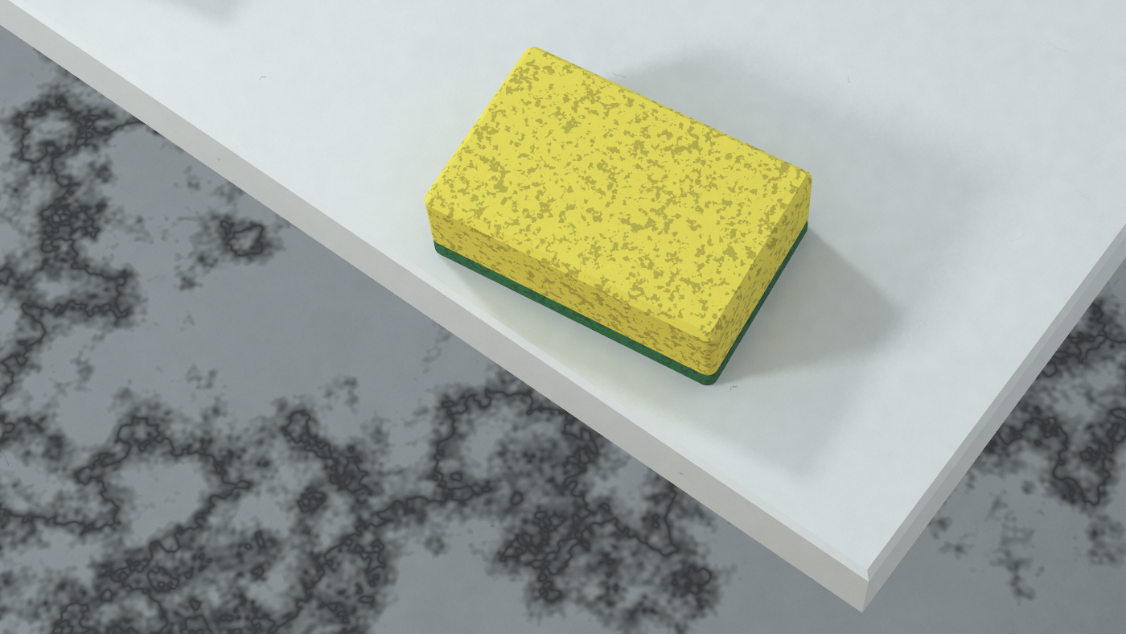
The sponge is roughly 2.7 inches across.
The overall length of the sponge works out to 4.0 inches.
